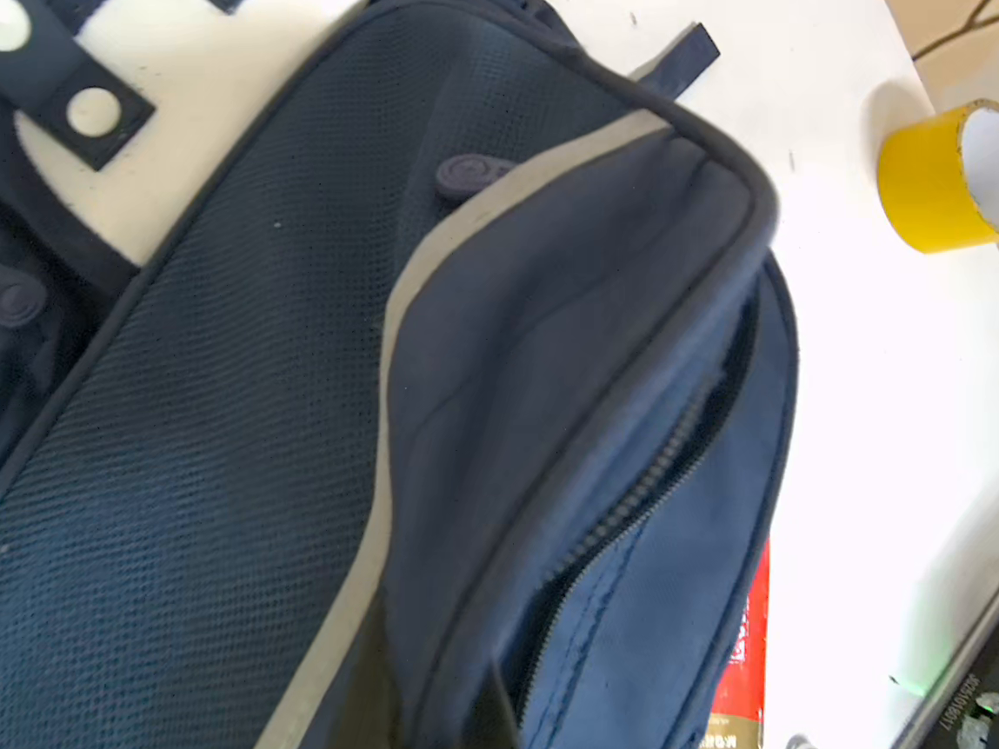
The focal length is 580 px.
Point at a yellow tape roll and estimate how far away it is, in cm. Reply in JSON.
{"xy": [957, 166], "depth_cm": 37.0}
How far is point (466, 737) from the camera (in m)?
0.067
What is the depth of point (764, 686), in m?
0.322
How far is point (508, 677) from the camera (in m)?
0.128
